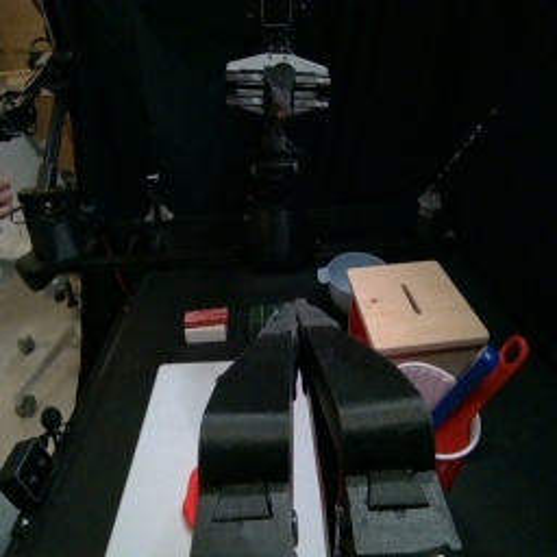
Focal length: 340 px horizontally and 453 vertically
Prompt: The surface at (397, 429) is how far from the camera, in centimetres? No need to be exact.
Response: About 7 cm.

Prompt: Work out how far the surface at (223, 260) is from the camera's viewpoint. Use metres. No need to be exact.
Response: Around 0.84 m.

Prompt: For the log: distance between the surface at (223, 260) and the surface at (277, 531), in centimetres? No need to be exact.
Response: Estimated: 79 cm.

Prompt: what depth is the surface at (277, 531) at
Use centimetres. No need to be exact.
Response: Approximately 7 cm.

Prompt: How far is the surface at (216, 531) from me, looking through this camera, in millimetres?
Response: It's about 65 mm away.

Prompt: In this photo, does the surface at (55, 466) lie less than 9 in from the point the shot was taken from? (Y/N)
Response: N.

